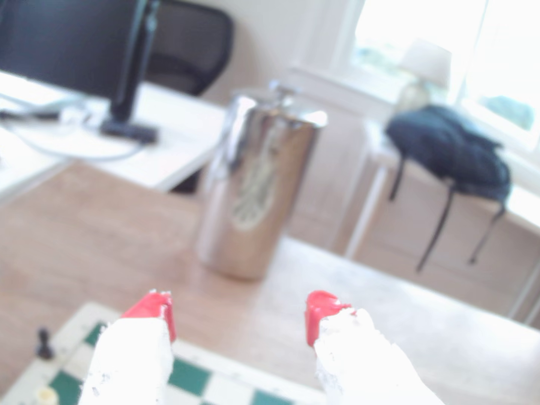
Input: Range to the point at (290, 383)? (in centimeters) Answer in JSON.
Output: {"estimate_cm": 35.2}
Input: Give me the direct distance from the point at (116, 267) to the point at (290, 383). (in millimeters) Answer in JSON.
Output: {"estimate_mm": 189}
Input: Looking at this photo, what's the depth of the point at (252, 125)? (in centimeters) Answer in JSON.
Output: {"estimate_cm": 39.9}
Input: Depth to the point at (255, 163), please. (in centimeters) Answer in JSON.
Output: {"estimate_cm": 41.0}
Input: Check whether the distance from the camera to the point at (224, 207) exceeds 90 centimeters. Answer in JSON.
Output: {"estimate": false}
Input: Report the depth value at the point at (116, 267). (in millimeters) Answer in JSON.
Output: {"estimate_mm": 407}
